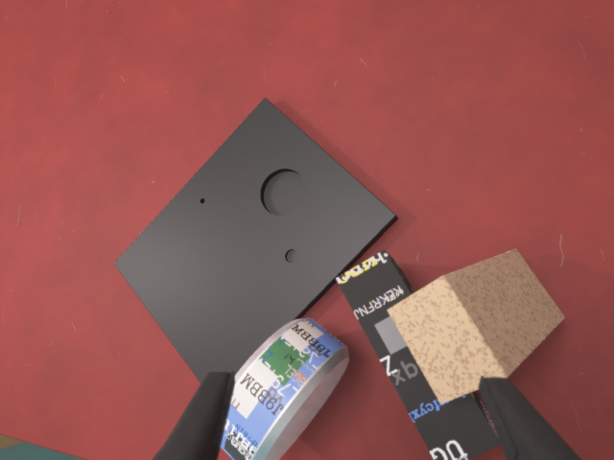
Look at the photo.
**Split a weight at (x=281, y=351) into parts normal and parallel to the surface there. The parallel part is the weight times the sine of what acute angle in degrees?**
39°

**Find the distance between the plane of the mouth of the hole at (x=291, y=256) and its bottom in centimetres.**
0.4 centimeters

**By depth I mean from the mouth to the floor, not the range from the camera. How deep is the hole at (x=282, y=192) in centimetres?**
0.6 centimeters

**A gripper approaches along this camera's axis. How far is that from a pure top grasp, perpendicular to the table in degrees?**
21°

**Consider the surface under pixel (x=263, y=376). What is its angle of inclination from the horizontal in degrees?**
18°

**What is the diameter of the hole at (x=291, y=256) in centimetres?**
0.9 centimeters

